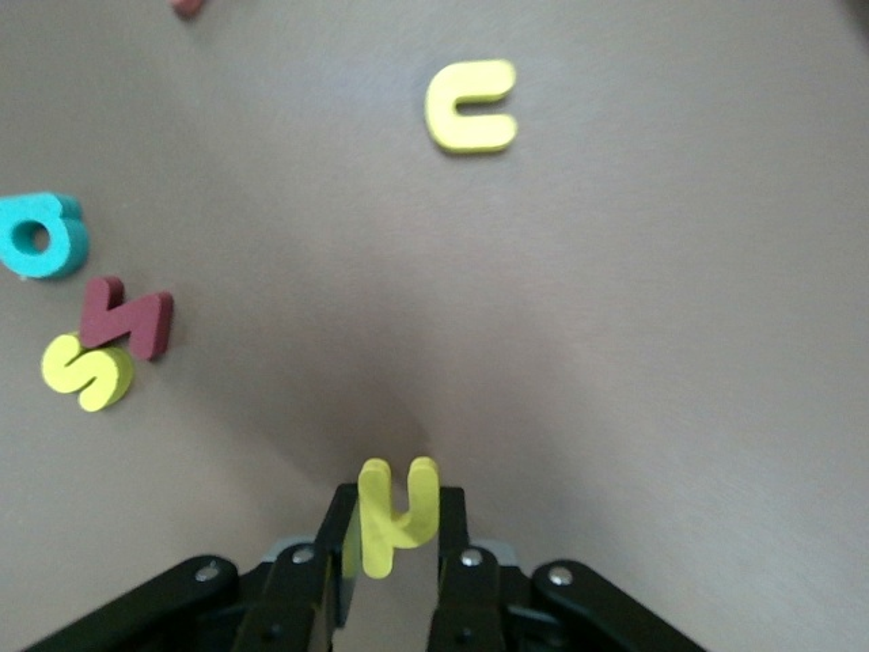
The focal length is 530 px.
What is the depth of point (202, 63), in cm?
15.5
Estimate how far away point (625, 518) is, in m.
0.175
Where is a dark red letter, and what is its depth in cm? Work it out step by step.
Position in the image: (125, 318)
Endpoints: (83, 309), (170, 327)
Size in the image = √((170 - 83)² + (327 - 309)²) = 89 px
True size ≈ 2.6 cm
Distance from the camera = focal length × true size / size in the image = 530 × 2.6 / 89 = 15.5 cm
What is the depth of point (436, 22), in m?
0.152
